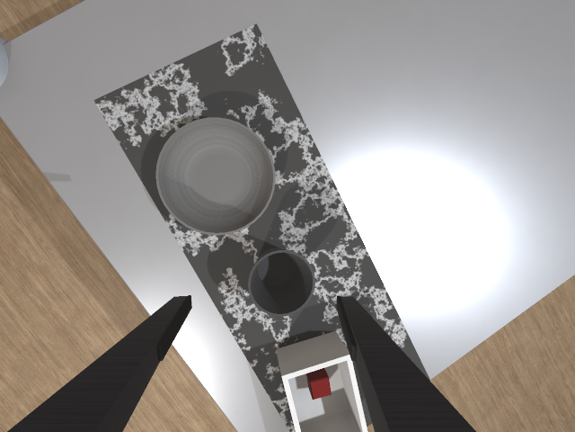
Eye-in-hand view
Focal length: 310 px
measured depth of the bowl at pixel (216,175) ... 42.0cm
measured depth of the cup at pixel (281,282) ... 44.7cm
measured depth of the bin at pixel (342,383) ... 47.8cm
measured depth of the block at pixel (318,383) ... 44.0cm
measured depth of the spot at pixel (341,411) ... 48.2cm
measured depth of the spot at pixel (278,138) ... 43.2cm
